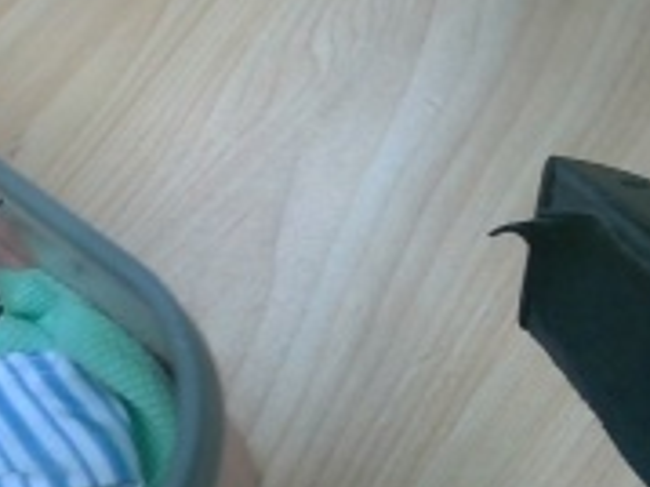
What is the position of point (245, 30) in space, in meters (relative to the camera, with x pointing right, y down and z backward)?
(-0.030, -0.079, -0.289)

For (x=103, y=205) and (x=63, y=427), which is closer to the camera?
(x=63, y=427)

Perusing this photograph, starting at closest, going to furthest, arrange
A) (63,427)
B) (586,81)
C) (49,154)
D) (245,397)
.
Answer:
(63,427), (245,397), (586,81), (49,154)

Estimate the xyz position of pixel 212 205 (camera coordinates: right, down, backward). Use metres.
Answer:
(-0.038, -0.013, -0.258)

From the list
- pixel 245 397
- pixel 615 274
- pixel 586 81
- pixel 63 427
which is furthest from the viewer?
pixel 586 81

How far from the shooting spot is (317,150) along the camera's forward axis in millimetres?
261

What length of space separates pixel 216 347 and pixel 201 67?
108 mm

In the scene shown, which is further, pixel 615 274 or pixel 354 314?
pixel 354 314

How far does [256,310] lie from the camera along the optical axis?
23.9 centimetres

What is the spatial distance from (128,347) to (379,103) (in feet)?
0.389

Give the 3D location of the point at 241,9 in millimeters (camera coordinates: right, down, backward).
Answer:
(-32, -89, -294)

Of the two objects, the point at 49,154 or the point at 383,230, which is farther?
the point at 49,154

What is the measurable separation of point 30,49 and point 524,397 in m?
0.224

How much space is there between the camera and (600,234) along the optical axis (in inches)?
3.73

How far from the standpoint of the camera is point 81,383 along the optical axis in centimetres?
21.4

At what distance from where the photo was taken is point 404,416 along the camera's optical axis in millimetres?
220

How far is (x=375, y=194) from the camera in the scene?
0.821 ft

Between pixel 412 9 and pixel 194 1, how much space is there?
0.274 ft

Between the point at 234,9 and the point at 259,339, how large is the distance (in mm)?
133

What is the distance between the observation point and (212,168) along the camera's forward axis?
0.868ft

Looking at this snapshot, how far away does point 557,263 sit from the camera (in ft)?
0.344

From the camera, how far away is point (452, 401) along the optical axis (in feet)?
0.721

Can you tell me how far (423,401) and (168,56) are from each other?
0.157 metres
